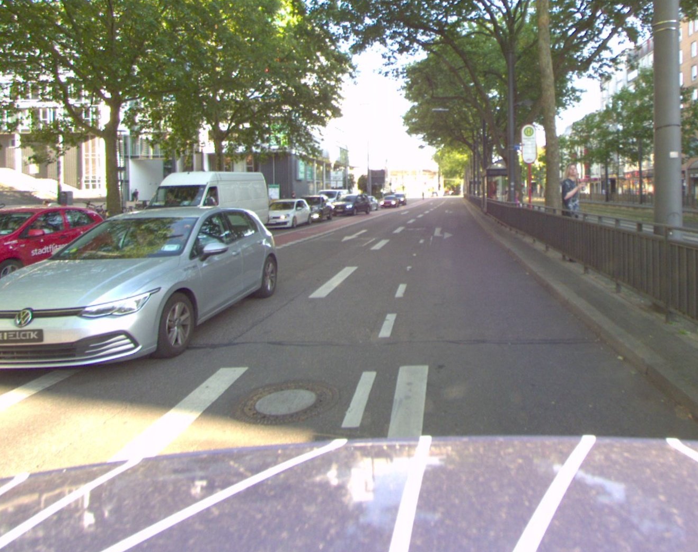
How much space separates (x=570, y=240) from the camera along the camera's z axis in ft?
26.6

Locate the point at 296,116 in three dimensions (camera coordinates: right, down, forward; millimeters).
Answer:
(-3695, -11326, 33950)

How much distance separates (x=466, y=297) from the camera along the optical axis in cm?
751

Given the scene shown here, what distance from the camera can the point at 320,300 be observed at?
794 centimetres

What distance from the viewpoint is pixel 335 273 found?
10475mm

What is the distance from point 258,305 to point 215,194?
33.1ft

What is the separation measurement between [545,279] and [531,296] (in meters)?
0.69

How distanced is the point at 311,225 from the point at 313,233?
5.30 m

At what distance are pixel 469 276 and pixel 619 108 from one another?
43.1m

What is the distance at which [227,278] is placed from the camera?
20.6 feet

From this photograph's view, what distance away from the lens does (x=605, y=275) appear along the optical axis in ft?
20.7

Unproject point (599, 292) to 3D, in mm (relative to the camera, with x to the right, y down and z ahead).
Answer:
(3597, 271, 6607)

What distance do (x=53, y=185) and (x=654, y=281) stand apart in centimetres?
7218

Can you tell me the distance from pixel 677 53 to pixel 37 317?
6.55m

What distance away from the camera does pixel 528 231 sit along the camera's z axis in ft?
39.2

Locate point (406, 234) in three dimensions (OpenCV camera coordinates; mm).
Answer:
(2282, -1610, 18778)

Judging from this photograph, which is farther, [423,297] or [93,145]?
[93,145]

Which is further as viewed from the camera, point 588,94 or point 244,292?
point 588,94

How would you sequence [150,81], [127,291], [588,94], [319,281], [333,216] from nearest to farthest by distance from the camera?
[127,291] → [319,281] → [150,81] → [333,216] → [588,94]

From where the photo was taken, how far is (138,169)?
2786 inches

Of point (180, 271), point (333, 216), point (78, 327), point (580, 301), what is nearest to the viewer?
point (78, 327)

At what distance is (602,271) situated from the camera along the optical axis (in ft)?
21.2
